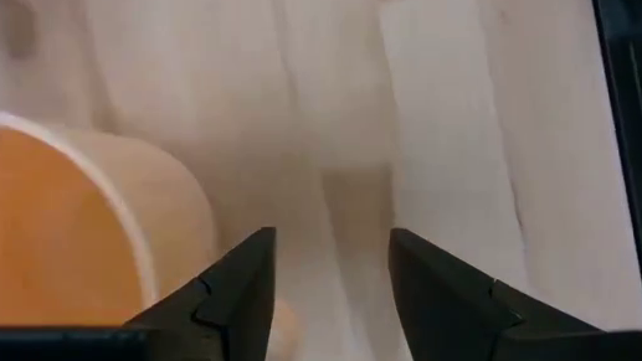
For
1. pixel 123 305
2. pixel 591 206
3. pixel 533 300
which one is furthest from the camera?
pixel 591 206

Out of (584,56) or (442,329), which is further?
(584,56)

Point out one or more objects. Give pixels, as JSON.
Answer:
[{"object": "outer wall", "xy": [191, 231]}, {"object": "mug", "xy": [16, 225]}]

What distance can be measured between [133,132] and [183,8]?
5.9 cm

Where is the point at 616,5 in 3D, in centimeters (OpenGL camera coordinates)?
(13.5, 8.0, -18.7)

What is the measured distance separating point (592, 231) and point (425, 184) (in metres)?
0.082

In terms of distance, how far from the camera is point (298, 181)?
0.179m

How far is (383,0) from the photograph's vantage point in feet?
0.592

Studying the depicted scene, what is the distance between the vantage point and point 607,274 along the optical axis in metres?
0.192

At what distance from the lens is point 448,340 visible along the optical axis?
0.248ft

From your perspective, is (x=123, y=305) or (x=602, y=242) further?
(x=602, y=242)

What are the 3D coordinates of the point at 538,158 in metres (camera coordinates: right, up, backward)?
(0.100, 0.010, -0.188)

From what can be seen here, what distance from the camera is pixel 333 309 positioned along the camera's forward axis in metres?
0.181

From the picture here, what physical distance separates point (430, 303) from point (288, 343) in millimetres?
115

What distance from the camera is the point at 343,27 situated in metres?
0.179

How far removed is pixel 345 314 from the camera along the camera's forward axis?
182mm

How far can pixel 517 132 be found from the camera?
18.7cm

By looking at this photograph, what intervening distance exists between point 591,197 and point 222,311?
191 mm
